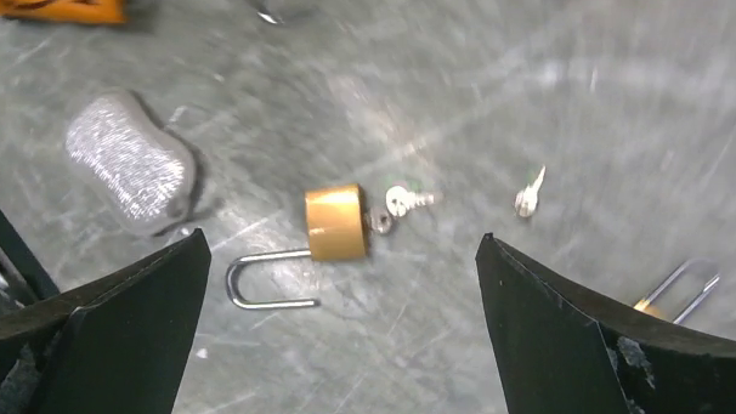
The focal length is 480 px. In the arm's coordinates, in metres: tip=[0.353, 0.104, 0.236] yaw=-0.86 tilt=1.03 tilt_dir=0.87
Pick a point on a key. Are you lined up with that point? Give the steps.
Key: pixel (525, 204)
Spot straight below the gripper: (431, 252)
Offset right in the picture ≈ 0.070 m
Offset up in the picture ≈ 0.034 m
Picture right, in the arm's axes = (cos(yaw), sin(yaw)) = (cos(-0.86), sin(-0.86)) = (0.652, -0.758)
Picture up, in the arm's axes = (-sin(yaw), cos(yaw)) = (0.758, 0.652)
Move = offset right · picture right + offset up · picture up = 0.070 · (0.652, -0.758) + 0.034 · (0.758, 0.652) = (0.071, -0.031) m
New position = tip + move = (0.353, 0.104) + (0.071, -0.031) = (0.424, 0.073) m
Length of the move = √(0.071² + (-0.031)²) = 0.077 m
Lined up (within 0.02 m)? 0.077 ≥ 0.02, so no
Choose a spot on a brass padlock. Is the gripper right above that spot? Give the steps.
Brass padlock: pixel (333, 210)
Spot straight below the gripper: (431, 252)
Offset right in the picture ≈ -0.074 m
Offset up in the picture ≈ 0.032 m
Picture right, in the arm's axes = (cos(yaw), sin(yaw)) = (cos(-0.86), sin(-0.86)) = (0.652, -0.758)
Picture up, in the arm's axes = (-sin(yaw), cos(yaw)) = (0.758, 0.652)
Move = offset right · picture right + offset up · picture up = -0.074 · (0.652, -0.758) + 0.032 · (0.758, 0.652) = (-0.024, 0.077) m
New position = tip + move = (0.353, 0.104) + (-0.024, 0.077) = (0.329, 0.181) m
Length of the move = √((-0.024)² + 0.077²) = 0.081 m
Lined up (within 0.02 m)? 0.081 ≥ 0.02, so no
